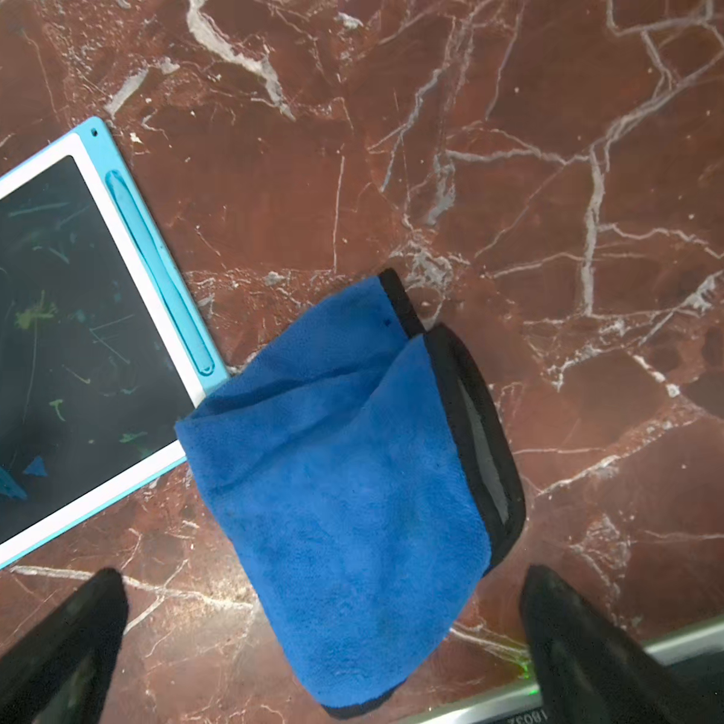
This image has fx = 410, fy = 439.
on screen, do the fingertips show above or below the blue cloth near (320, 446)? Below.
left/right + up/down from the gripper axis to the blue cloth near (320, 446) Left 0.2 centimetres, down 3.3 centimetres.
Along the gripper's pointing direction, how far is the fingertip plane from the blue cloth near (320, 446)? 9.2 centimetres.
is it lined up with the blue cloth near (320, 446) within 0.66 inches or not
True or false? False.
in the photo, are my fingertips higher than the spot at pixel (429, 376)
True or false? False.
